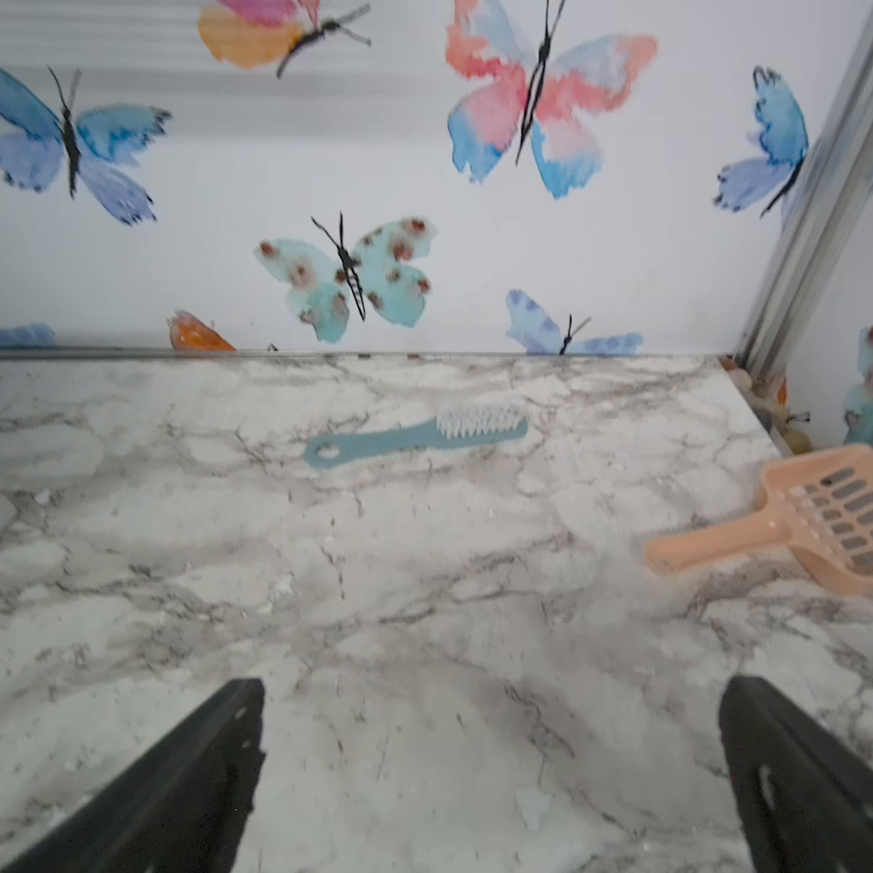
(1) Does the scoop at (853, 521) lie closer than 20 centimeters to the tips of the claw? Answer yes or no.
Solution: no
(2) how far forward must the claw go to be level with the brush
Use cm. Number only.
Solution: 26.2
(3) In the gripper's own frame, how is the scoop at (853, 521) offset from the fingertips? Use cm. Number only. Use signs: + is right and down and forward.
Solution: [23.8, 10.2, 20.2]
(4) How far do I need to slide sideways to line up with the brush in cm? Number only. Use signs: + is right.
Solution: -5.3
